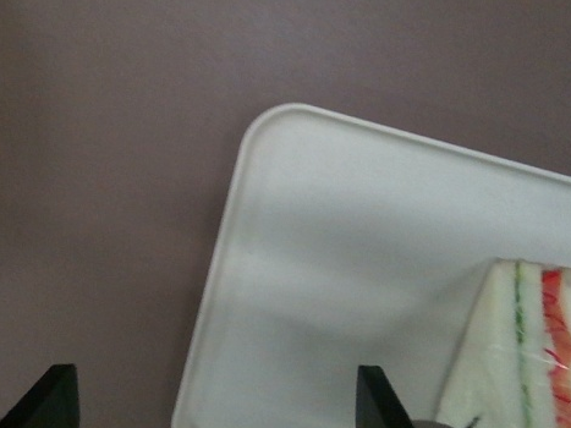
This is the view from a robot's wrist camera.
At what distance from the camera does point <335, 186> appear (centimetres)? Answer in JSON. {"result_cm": 30.2}
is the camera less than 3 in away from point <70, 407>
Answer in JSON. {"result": false}
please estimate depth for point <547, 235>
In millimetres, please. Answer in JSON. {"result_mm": 295}
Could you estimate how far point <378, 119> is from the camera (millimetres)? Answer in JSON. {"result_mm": 293}
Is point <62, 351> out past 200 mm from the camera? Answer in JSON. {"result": true}
